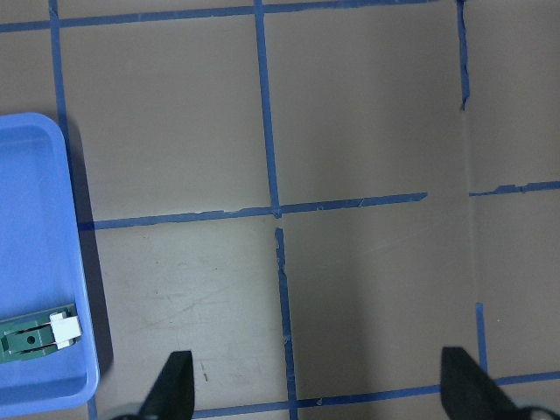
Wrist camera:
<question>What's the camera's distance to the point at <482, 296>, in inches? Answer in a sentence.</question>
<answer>The estimated depth of the point at <482, 296> from the camera is 20.0 in.</answer>
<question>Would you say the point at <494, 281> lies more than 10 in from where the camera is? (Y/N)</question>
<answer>Y</answer>
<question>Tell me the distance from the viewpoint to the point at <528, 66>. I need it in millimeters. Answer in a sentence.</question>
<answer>The camera is separated from the point at <528, 66> by 478 mm.</answer>
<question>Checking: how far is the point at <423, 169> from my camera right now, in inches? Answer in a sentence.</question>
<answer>Seen from the camera, the point at <423, 169> lies at a depth of 19.1 in.</answer>
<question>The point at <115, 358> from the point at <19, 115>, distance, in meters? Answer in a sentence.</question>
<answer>A straight line from the point at <115, 358> to the point at <19, 115> would be 0.296 m long.</answer>
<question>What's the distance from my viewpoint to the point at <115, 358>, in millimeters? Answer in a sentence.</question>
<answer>Measured from the camera, the point at <115, 358> is 490 mm away.</answer>
